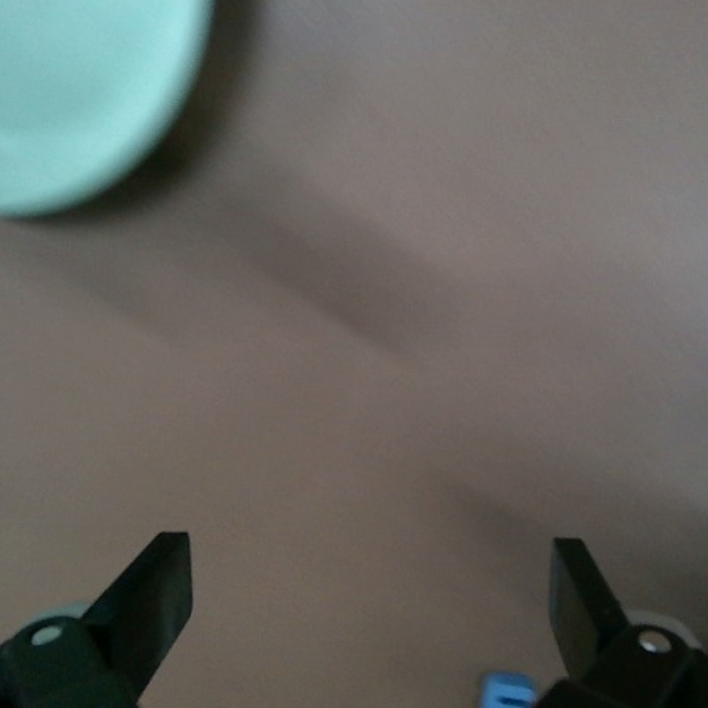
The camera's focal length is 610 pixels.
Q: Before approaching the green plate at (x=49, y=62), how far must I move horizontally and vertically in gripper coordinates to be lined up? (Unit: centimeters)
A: 13.1 cm to the left, then 16.3 cm up
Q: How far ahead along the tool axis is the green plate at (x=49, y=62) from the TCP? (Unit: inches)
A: 3.5 in
